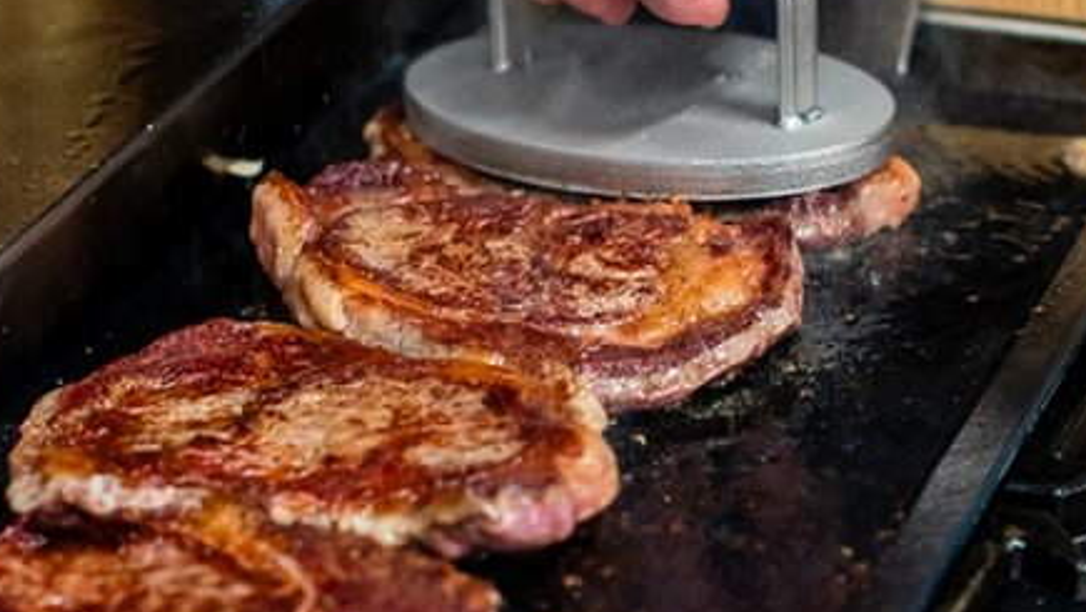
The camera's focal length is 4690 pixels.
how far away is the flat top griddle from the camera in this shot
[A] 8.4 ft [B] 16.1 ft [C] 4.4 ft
[C] 4.4 ft
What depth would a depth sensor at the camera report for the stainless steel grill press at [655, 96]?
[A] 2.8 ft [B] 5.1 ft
[B] 5.1 ft
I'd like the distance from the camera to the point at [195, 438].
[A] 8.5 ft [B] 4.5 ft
[B] 4.5 ft
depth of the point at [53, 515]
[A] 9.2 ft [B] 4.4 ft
[B] 4.4 ft
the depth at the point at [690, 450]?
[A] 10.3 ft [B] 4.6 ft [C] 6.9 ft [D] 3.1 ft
[B] 4.6 ft
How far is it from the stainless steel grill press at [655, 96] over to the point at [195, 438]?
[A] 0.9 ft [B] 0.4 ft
[A] 0.9 ft
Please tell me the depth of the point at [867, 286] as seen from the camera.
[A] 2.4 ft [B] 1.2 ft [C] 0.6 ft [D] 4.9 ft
[D] 4.9 ft
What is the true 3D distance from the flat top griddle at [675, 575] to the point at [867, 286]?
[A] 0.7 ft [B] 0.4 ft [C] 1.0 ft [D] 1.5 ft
[A] 0.7 ft
